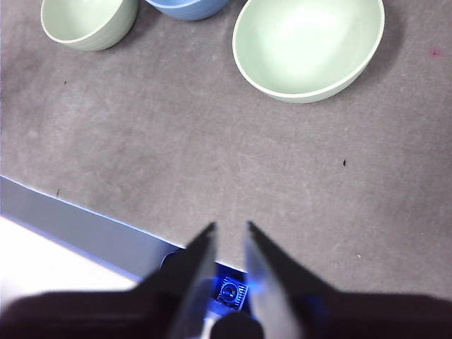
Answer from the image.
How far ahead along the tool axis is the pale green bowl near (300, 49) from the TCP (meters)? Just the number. 0.249
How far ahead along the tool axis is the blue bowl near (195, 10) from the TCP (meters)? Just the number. 0.281
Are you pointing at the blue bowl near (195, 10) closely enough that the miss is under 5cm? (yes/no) no
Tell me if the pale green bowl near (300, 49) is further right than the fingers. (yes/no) yes
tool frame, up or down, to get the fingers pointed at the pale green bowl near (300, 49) up
